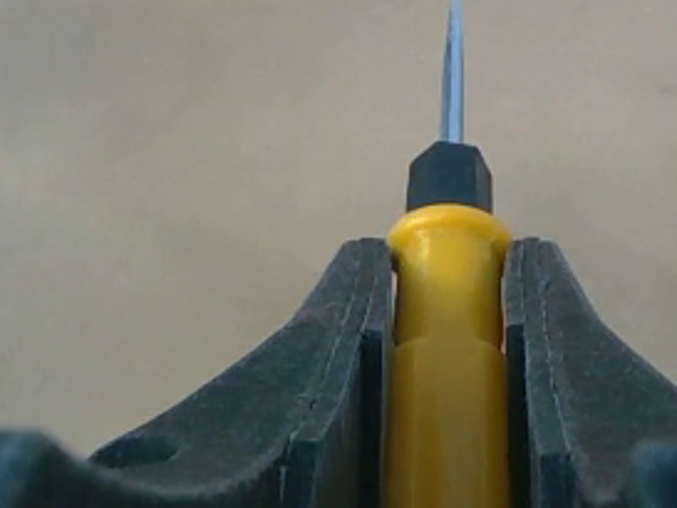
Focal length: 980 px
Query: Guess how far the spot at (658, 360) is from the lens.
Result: 23.7 centimeters
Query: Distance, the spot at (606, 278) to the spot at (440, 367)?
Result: 15.5 centimeters
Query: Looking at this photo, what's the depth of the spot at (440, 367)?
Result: 9.9 centimeters
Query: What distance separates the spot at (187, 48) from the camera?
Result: 31.8 centimeters
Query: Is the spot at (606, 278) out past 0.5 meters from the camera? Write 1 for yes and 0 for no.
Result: 0
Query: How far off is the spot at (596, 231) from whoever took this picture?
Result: 24.3 centimeters
